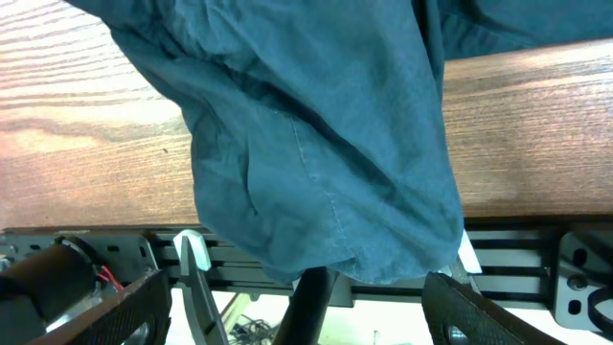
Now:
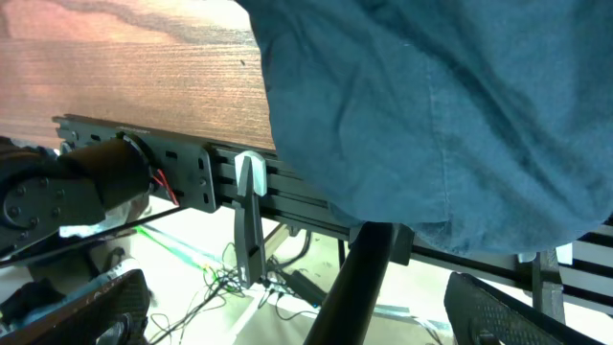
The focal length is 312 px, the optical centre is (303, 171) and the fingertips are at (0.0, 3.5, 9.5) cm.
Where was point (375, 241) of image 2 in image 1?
[313, 289]
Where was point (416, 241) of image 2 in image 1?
[351, 281]
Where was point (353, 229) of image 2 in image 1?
[294, 283]
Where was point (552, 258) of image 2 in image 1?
[460, 271]
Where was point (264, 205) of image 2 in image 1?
[213, 278]
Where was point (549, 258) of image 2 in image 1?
[458, 272]
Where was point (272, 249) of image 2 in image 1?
[233, 321]
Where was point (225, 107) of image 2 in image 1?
[159, 193]
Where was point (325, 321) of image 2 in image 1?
out of view
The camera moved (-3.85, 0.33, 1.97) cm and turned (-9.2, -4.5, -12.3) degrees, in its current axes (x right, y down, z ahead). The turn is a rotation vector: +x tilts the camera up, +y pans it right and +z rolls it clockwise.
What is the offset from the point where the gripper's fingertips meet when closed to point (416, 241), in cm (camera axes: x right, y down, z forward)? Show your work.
Match in image 1: (351, 281)
Lens distortion: small
Without the rotation = (351, 281) rotated by (9.2, 4.5, 12.3) degrees = (355, 238)
Parallax in x = 355 − 416 = -61 px
Pixels from centre = 355 − 303 = 52 px
Depth = (focal length × move right − pixels from centre × move ahead) ÷ parallax = (312 × (-3.85) − 52 × 1.97) ÷ (-61) = (-1201.2 − 102.44) ÷ (-61) = -1303.64 ÷ (-61) = 21.4 cm
Right of the camera = (x − centre x) × depth ÷ focal length = (416 − 303) × 21.4 ÷ 312 = 7.8 cm
Down from the camera = (y − centre y) × depth ÷ focal length = (241 − 171) × 21.4 ÷ 312 = 4.8 cm
From the fingertips = (right, down, depth) − fingertips = (7.8, 4.8, 21.4) − (0.0, 3.5, 9.5) = (7.8, 1.3, 11.9) cm
Would closing now pinch that exact spot? no
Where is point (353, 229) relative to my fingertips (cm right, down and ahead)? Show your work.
Match in image 1: (294, 283)
Lens distortion: small
Without the rotation = (294, 283) rotated by (9.2, 4.5, 12.3) degrees = (301, 228)
Parallax in x = 301 − 353 = -52 px
Pixels from centre = 301 − 303 = -2 px
Depth = (focal length × move right − pixels from centre × move ahead) ÷ parallax = (312 × (-3.85) − (-2) × 1.97) ÷ (-52) = (-1201.2 − (-3.94)) ÷ (-52) = -1197.26 ÷ (-52) = 23.0 cm
Right of the camera = (x − centre x) × depth ÷ focal length = (353 − 303) × 23.0 ÷ 312 = 3.7 cm
Down from the camera = (y − centre y) × depth ÷ focal length = (229 − 171) × 23.0 ÷ 312 = 4.3 cm
From the fingertips = (right, down, depth) − fingertips = (3.7, 4.3, 23.0) − (0.0, 3.5, 9.5) = (3.7, 0.8, 13.5) cm
Would closing now pinch that exact spot? no
